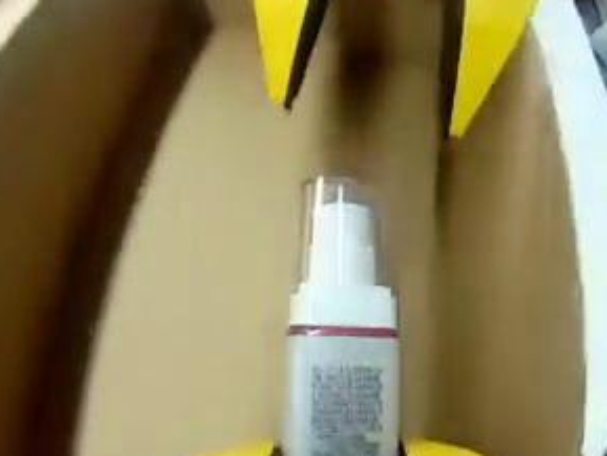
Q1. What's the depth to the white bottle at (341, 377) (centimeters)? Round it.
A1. 10 cm

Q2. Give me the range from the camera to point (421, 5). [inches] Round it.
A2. 7 in

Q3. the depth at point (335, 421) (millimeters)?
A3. 94 mm

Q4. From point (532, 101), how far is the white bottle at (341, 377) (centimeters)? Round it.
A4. 10 cm

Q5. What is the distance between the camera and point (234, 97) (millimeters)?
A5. 203 mm

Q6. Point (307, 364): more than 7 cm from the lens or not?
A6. yes

